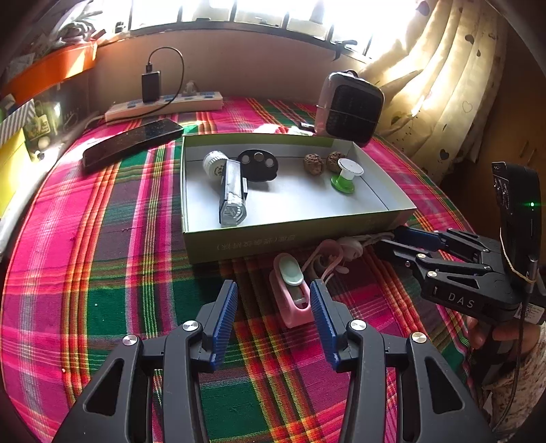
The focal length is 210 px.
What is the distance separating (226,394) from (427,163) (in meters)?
1.028

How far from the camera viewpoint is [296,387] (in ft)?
0.346

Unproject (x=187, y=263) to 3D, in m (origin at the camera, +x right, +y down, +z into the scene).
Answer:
(-0.065, 0.024, 0.148)

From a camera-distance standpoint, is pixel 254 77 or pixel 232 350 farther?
pixel 254 77

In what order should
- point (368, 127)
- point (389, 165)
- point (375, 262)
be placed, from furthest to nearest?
point (389, 165), point (368, 127), point (375, 262)

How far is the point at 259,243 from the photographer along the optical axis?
0.150m

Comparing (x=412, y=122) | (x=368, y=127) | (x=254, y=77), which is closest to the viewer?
(x=368, y=127)

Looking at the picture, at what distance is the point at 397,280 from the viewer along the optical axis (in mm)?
176

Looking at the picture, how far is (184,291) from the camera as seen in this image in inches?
5.28

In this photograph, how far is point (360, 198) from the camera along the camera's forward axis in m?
0.245

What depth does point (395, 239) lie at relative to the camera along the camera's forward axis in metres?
0.202

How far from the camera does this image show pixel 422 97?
0.443 m

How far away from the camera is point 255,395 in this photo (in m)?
0.098

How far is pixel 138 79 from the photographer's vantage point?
354 mm

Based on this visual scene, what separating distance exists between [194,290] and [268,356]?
0.222 feet

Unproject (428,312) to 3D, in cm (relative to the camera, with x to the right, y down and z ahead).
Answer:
(15.5, 8.1, 15.6)

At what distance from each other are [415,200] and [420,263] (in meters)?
0.217

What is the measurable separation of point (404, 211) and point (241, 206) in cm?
16.6

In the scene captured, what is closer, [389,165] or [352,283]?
[352,283]

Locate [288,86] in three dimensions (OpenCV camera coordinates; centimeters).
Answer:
(4.4, -41.1, 49.2)

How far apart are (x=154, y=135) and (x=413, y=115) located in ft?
2.332

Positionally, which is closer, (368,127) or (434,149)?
(368,127)

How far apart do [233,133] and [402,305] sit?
252 millimetres
